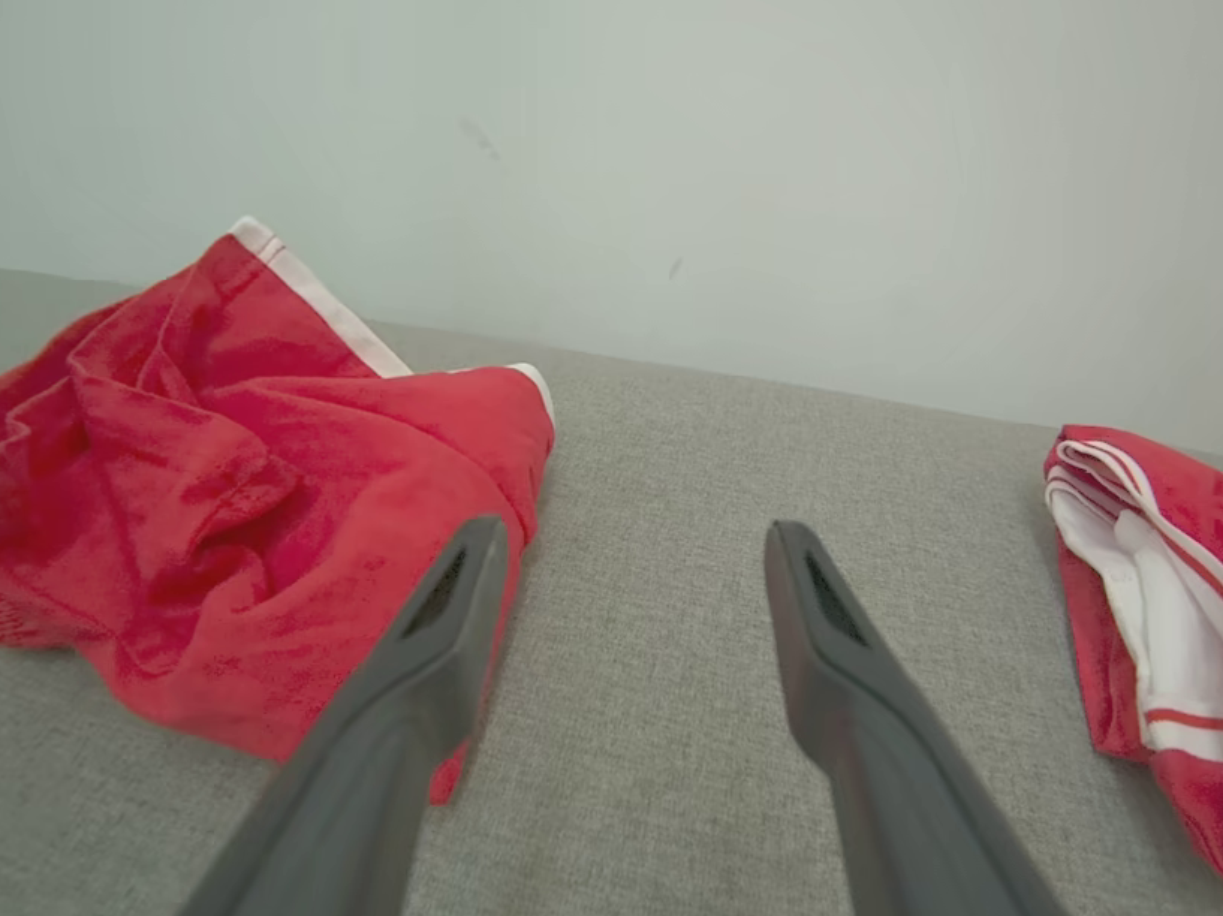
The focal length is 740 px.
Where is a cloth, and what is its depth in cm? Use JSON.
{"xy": [202, 485], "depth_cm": 20.4}
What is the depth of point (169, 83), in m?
0.609
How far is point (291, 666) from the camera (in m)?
0.182
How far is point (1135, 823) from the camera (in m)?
0.194
